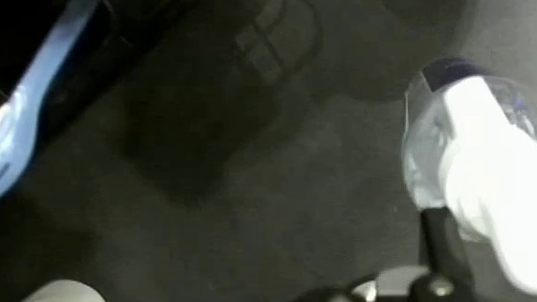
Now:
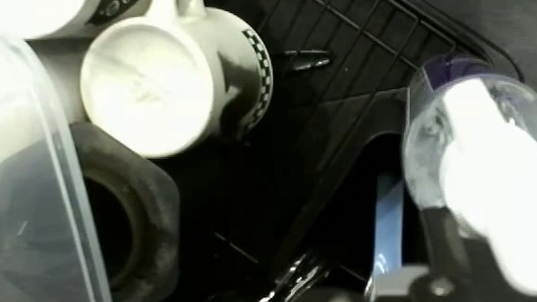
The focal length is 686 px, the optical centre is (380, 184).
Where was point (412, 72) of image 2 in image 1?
out of view
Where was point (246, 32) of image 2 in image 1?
out of view
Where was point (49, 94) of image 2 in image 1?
out of view
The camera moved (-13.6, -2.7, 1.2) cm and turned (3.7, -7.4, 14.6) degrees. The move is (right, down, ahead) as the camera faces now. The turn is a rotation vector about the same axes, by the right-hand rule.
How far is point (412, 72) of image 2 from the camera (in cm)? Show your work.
Same point in image 1: out of view, so can't triangulate
Estimated depth ≈ 44.5 cm
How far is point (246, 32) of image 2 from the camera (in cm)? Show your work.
Same point in image 1: out of view, so can't triangulate
Estimated depth ≈ 42.2 cm
